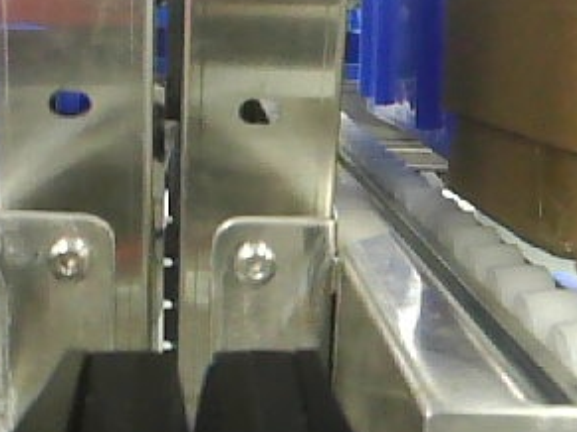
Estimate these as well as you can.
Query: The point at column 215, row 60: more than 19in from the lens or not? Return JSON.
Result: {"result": false}
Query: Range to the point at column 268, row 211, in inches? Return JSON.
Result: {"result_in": 11.6}
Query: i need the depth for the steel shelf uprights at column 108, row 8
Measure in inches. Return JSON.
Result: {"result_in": 10.5}
